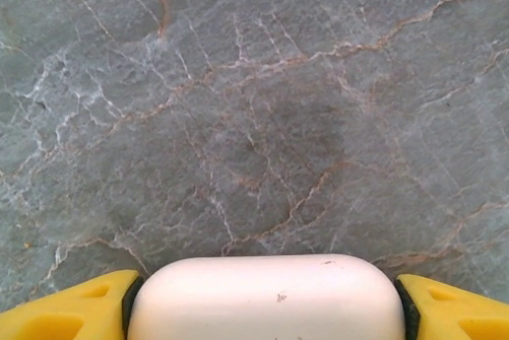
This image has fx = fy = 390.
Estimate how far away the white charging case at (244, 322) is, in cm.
7.6
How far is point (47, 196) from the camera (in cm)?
9.7
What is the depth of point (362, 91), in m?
0.095
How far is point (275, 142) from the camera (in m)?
0.096
